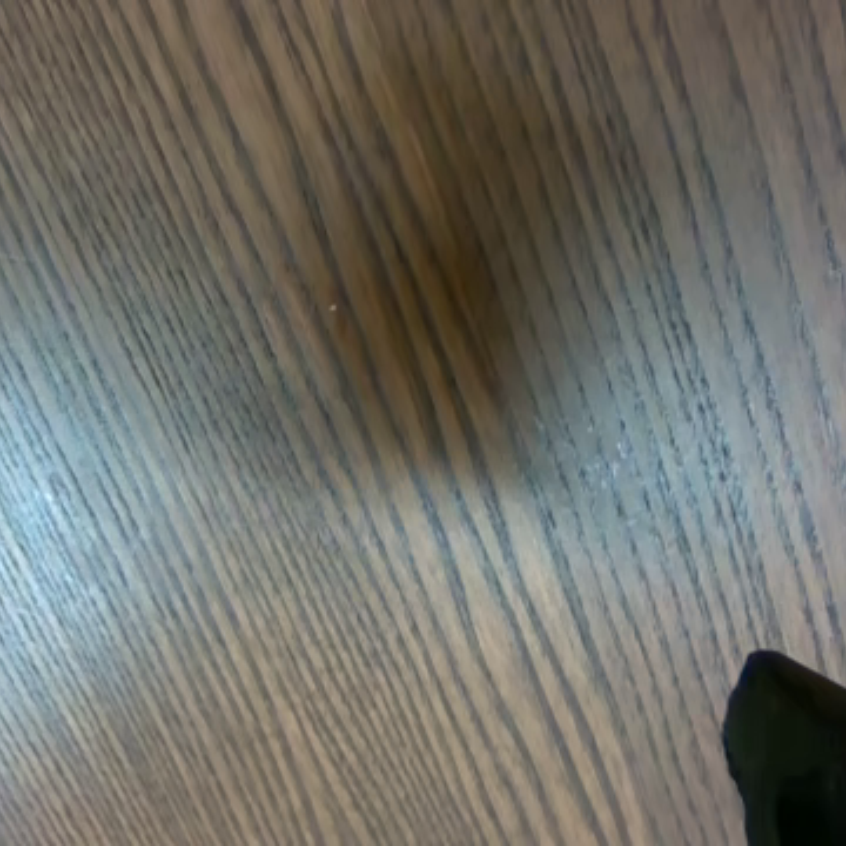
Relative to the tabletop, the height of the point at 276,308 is zero inches.
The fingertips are three inches off the tabletop.
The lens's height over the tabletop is six inches.
